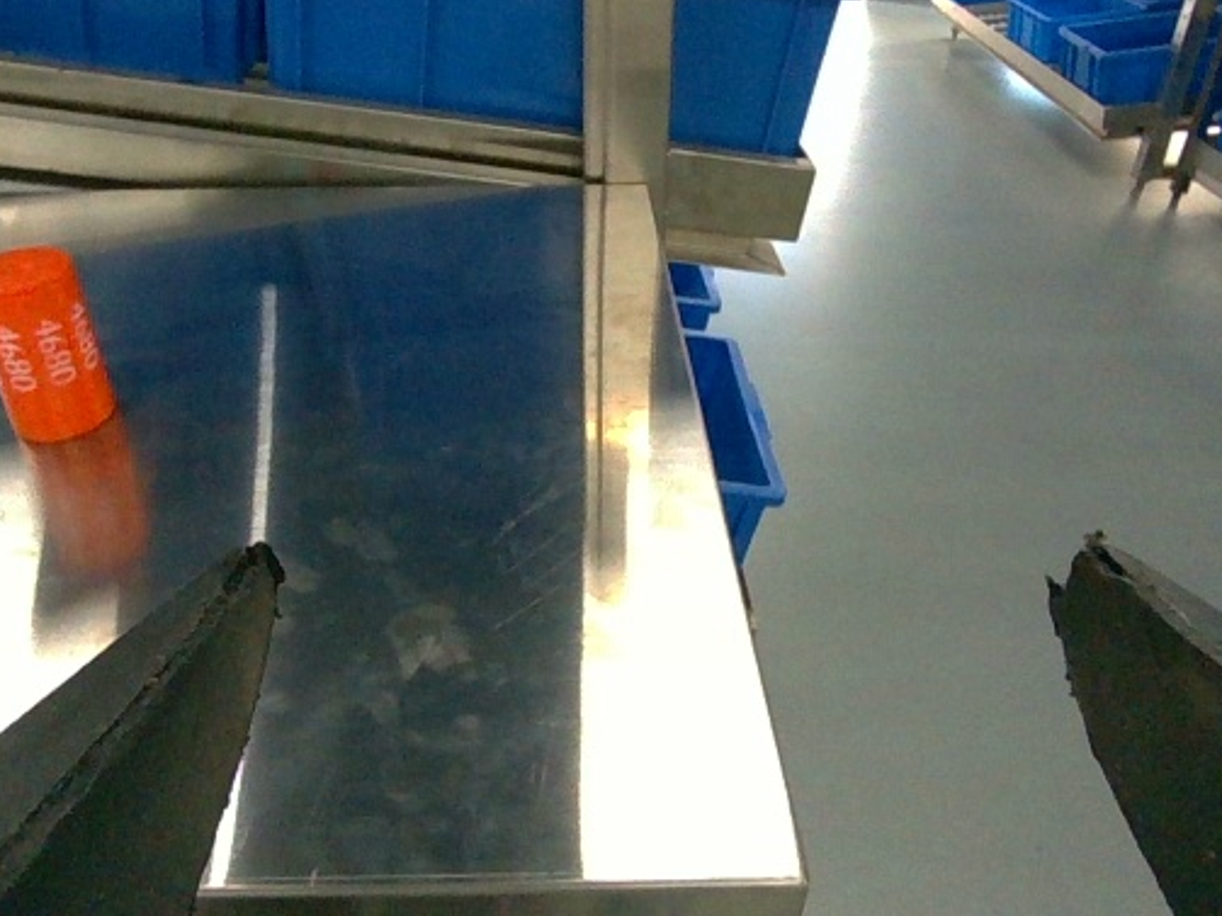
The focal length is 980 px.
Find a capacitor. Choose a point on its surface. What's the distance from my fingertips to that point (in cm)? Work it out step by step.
Where the fingertips would meet: pixel (656, 575), depth ~ 10.1 cm
Capacitor: pixel (37, 343), depth ~ 44.6 cm
Forward = object depth - fingertip depth = 44.6 - 10.1 = 34.5 cm
Right of the fingertips ~ -25.4 cm
Down from the fingertips ~ -2.8 cm
Total distance = sqrt(forward**2 + right**2 + down**2) = sqrt(34.5**2 + (-25.4)**2 + (-2.8)**2) = 42.9 cm
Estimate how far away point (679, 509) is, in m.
0.434
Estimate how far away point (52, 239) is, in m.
0.680
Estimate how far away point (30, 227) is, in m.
0.703
